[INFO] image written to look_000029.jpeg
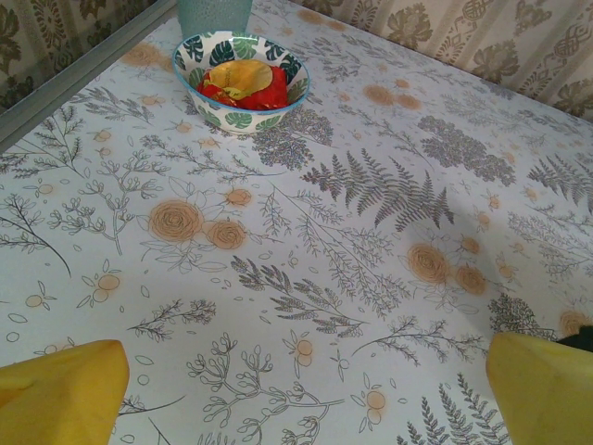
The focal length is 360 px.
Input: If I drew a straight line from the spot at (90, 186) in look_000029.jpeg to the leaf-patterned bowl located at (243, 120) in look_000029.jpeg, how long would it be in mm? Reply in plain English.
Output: Looks like 132 millimetres.
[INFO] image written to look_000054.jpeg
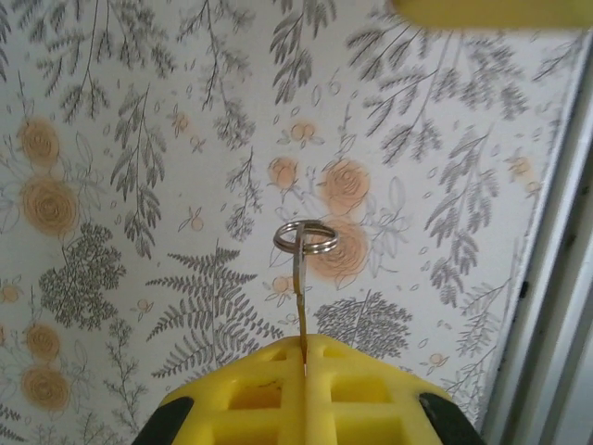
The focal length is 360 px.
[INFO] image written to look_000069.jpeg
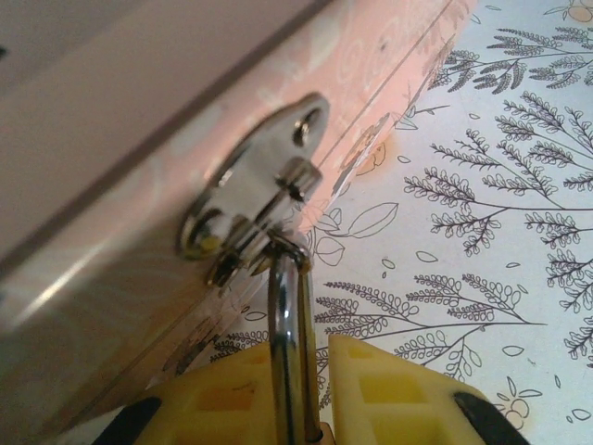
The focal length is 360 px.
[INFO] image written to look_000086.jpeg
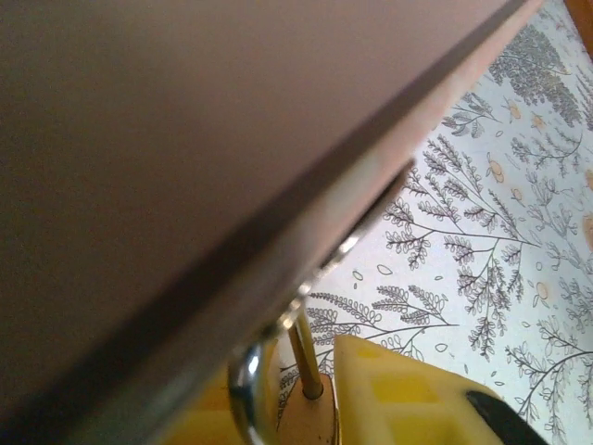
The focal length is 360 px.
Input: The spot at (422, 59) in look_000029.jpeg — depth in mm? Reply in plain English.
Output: 540 millimetres from the camera.
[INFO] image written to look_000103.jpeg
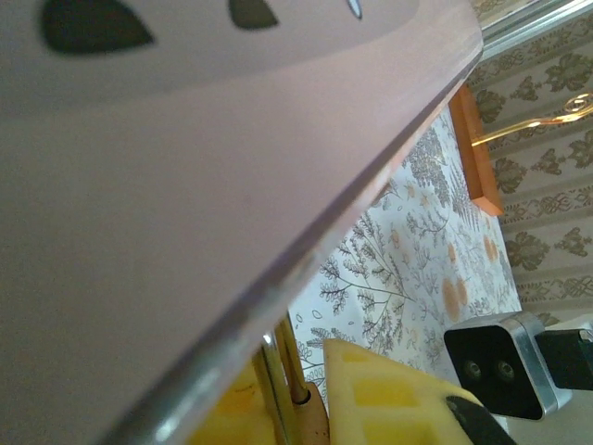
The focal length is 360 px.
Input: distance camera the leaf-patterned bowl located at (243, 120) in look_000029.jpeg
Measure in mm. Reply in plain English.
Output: Depth: 305 millimetres.
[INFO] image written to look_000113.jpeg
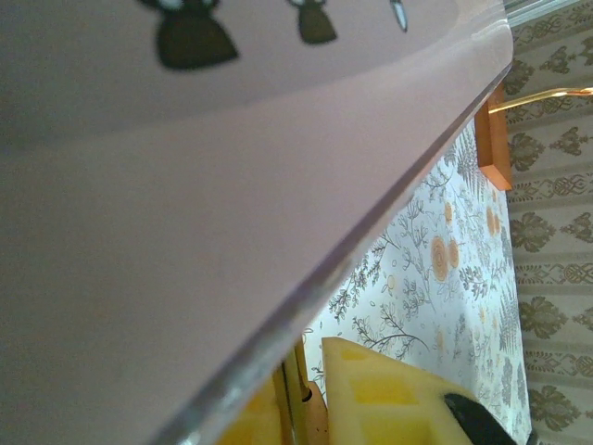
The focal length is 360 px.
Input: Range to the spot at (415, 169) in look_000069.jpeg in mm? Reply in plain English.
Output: It's roughly 130 millimetres from the lens.
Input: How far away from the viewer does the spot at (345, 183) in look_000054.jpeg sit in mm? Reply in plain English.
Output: It's 219 millimetres away.
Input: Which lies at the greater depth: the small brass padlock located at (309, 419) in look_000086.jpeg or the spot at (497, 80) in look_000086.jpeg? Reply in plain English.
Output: The more distant is the spot at (497, 80) in look_000086.jpeg.
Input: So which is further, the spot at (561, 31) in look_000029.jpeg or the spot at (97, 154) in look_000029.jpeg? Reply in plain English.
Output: I think the spot at (561, 31) in look_000029.jpeg.
